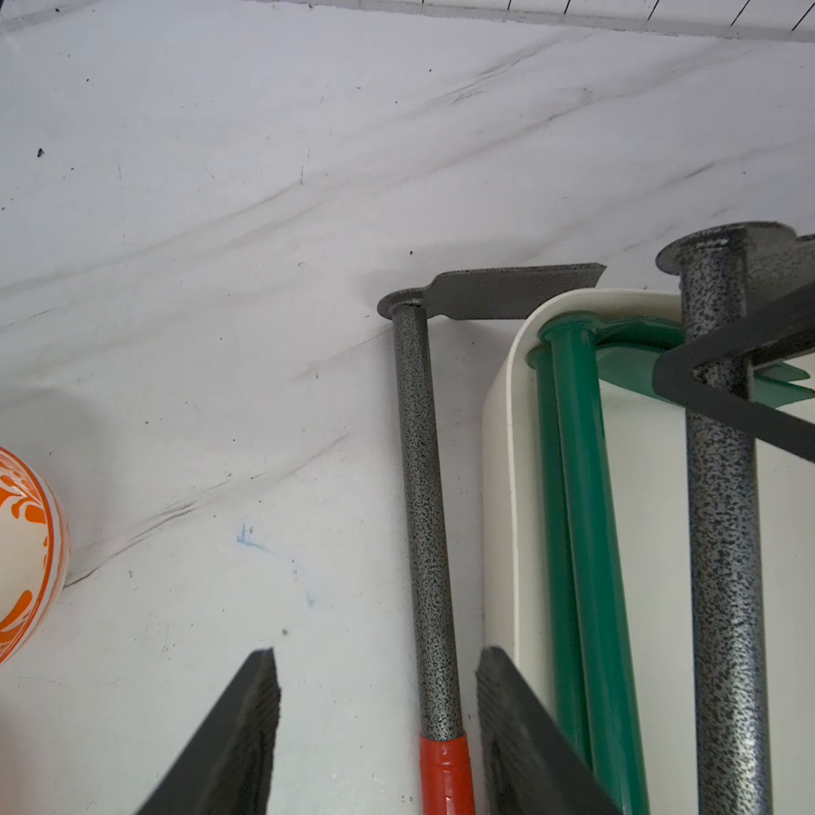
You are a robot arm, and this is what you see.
Question: sideways move needed to align with the red grip at (448, 779)? In centimetres, please. Return JSON. Use signs: + is right.
Answer: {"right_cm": 4.6}

Question: How far should I advance the hand so its fingertips are level with the red grip at (448, 779)? In centimetres, please. Return JSON.
Answer: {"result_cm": 6.3}

Question: In the wrist camera image, does the gripper need to move up or down to point straight at the red grip at (448, 779)? Return JSON.
Answer: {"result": "down"}

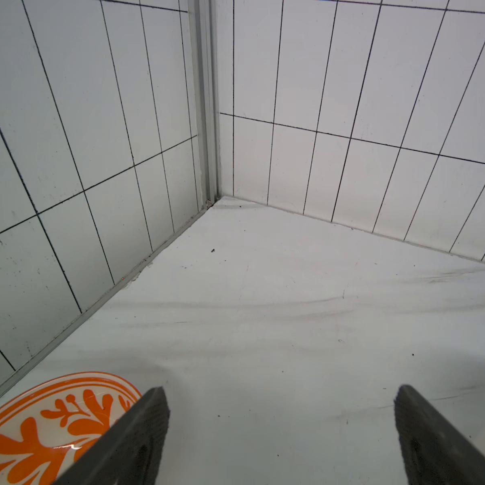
Question: sideways move needed to align with the orange patterned plate at (36, 424)? In centimetres, please. Return JSON. Count right as positive.
Answer: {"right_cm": -15.0}

Question: How far should I advance the hand so its fingertips are level with the orange patterned plate at (36, 424)? In centimetres, please. Return JSON.
Answer: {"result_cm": 4.5}

Question: In the wrist camera image, does the gripper need to move up or down to point straight at the orange patterned plate at (36, 424)? Return JSON.
Answer: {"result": "down"}

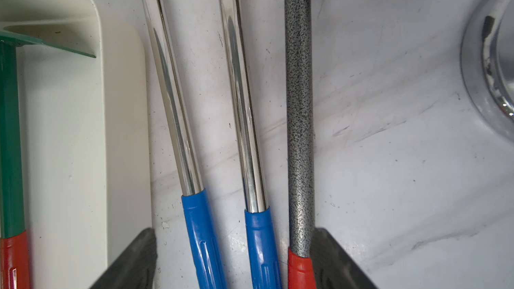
Question: sideways move needed to align with the speckled grey hoe at (299, 118)? In centimetres, please. Return JSON. Positive means right.
Answer: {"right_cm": 5.3}

Question: How far should I advance the hand so its fingertips are level with the speckled grey hoe at (299, 118)? In centimetres, please. Return JSON.
Answer: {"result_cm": 10.9}

